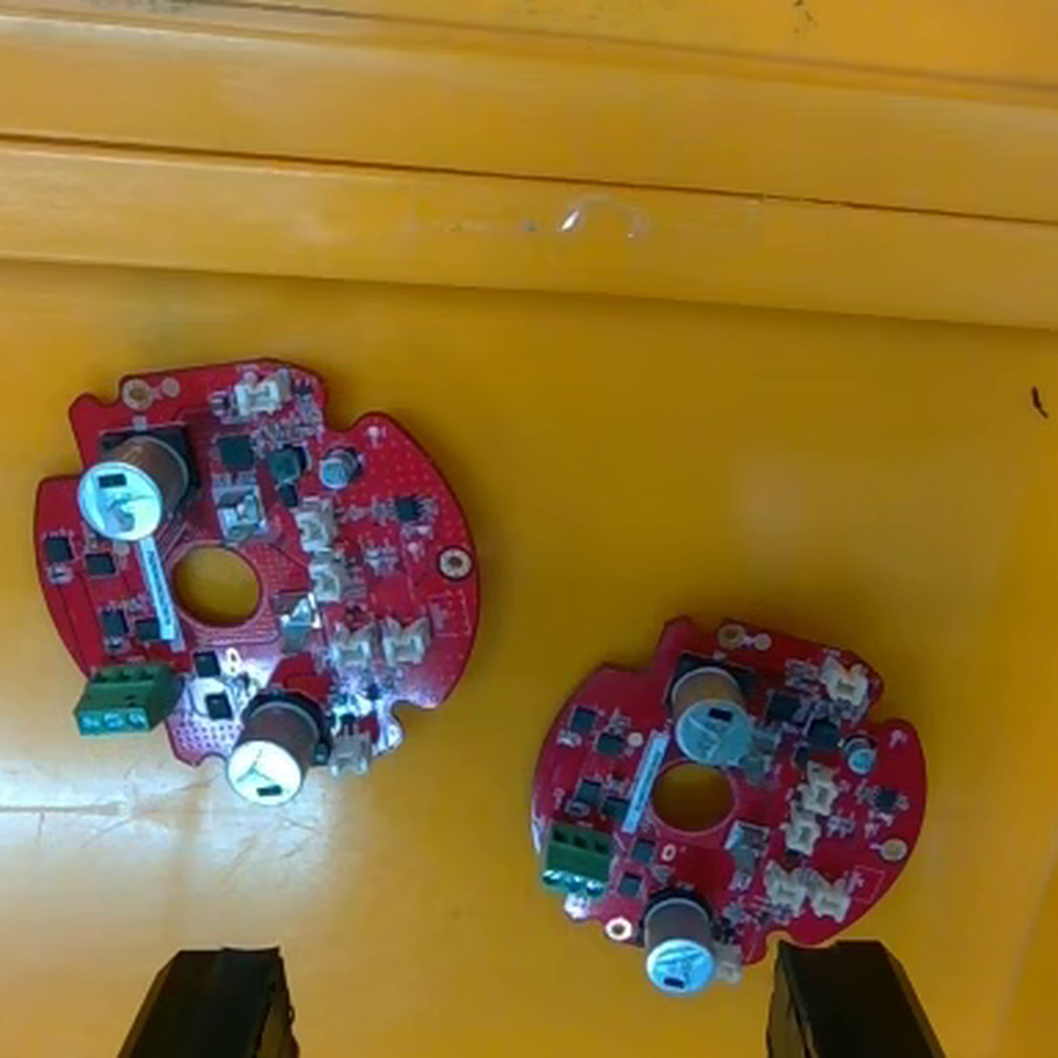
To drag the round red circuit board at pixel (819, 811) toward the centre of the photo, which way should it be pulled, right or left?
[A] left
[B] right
A
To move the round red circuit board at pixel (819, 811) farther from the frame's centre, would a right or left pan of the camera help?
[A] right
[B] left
B
